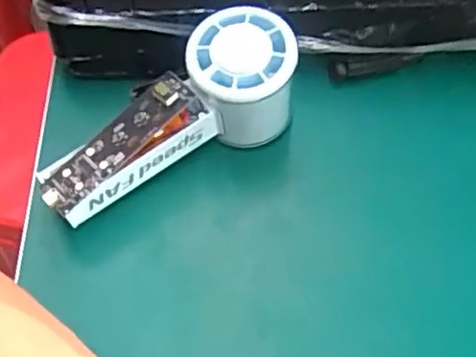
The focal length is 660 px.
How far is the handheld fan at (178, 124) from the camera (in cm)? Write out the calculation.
Edge pixels: (73, 227), (289, 24)
Actual span ≈ 16.0 cm
Span in the image = √((289 - 73)² + (227 - 24)²) = 296 px
Depth = focal length × actual span / span in the image = 660 × 16.0 / 296 = 35.7 cm
